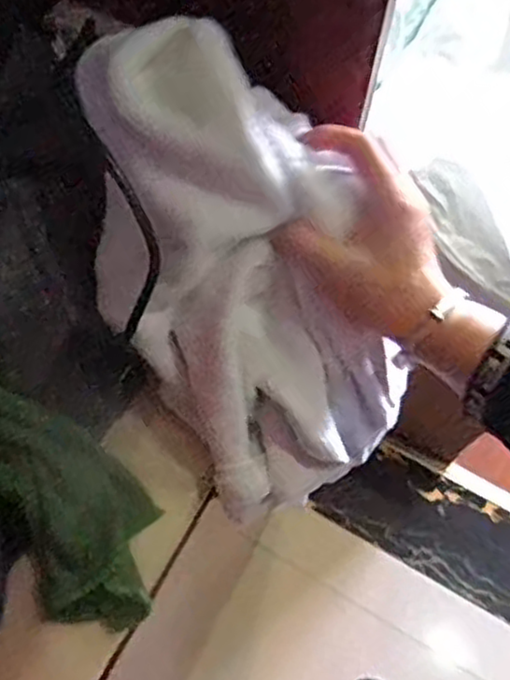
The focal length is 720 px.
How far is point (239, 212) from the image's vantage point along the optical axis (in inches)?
16.21

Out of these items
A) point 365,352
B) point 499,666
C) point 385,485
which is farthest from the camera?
point 385,485

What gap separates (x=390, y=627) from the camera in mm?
1224

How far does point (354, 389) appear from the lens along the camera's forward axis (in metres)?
0.49

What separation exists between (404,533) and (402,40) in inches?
32.08

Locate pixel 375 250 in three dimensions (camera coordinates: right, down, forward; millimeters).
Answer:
(69, -52, 420)

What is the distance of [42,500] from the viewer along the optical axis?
1.483 feet

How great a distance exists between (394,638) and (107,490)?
90.7cm

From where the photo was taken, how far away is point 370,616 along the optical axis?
123.1 centimetres

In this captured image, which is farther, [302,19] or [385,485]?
[385,485]

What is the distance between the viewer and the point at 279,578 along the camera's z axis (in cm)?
125.9

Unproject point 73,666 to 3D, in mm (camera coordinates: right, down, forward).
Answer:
(-111, 198, 445)

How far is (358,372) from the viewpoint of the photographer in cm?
46.7

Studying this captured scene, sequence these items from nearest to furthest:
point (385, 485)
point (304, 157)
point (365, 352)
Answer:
point (304, 157) < point (365, 352) < point (385, 485)

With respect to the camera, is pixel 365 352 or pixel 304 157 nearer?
pixel 304 157

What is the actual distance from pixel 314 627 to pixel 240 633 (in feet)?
0.40

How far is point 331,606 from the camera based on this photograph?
1241 millimetres

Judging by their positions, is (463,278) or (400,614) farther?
(400,614)

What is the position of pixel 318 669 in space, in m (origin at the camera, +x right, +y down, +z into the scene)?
(0.102, 0.533, 1.220)

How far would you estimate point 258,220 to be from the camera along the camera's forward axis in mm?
415

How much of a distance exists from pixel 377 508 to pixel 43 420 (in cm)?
95.1

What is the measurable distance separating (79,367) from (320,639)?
2.997ft

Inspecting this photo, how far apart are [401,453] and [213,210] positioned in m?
1.00
